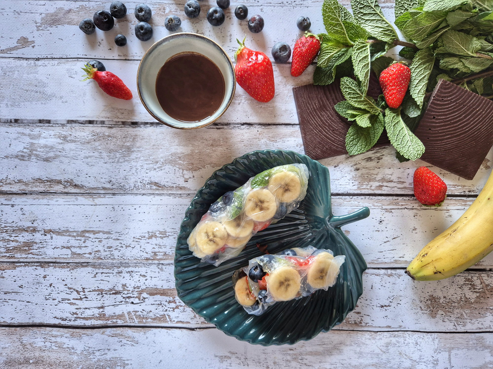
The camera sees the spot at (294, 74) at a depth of 33.7 centimeters.
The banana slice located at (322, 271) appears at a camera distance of 30.4 centimeters.
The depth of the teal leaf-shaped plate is 33.9 centimeters.
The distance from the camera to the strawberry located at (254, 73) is 32.1 centimeters.
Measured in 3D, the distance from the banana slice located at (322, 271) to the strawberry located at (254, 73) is 18.1 centimeters.
